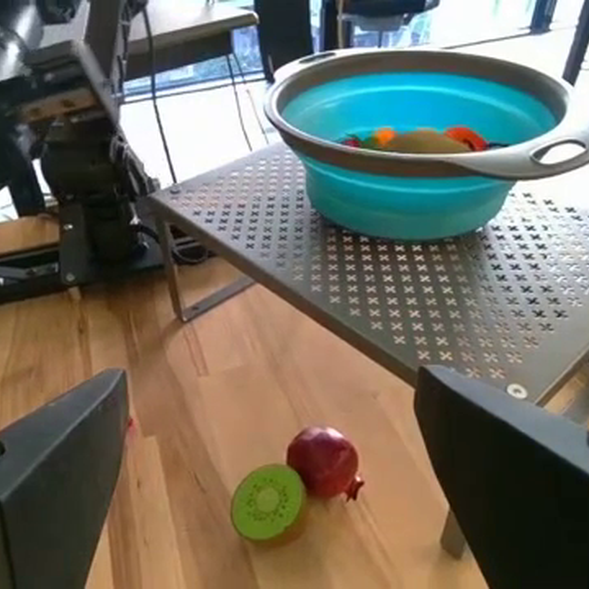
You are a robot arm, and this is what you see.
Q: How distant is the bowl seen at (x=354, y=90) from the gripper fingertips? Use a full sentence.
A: Measured from the fingertips, the bowl is 38.0 cm away.
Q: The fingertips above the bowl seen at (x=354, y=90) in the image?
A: No.
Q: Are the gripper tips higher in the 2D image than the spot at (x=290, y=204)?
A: No.
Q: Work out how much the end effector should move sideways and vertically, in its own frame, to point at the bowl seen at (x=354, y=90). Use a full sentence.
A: To line the gripper up with the bowl seen at (x=354, y=90) in its own frame, it should move 8.9 cm to the right and 5.9 cm up.
